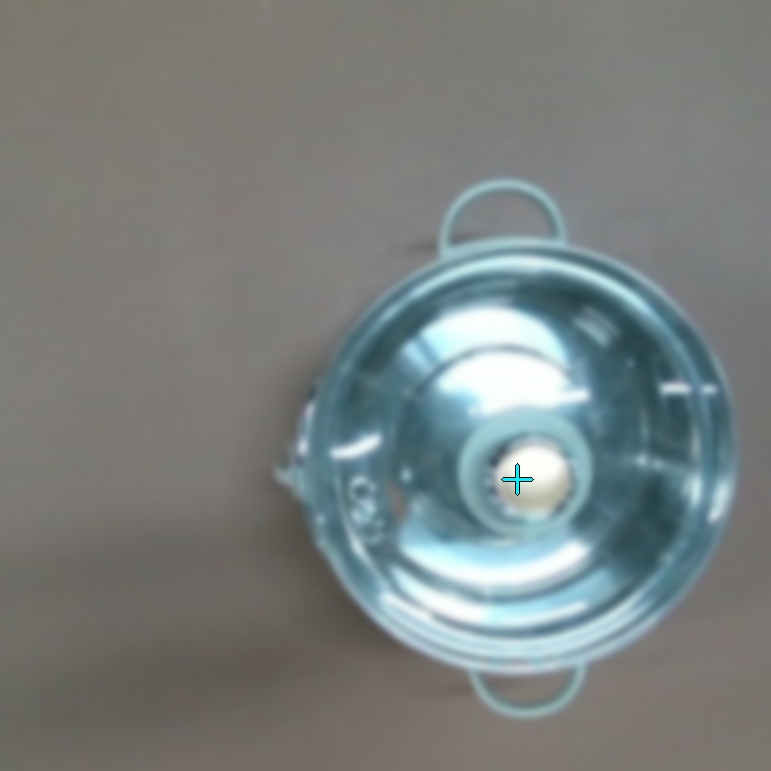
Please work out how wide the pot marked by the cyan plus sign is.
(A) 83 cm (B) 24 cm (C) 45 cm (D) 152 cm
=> B
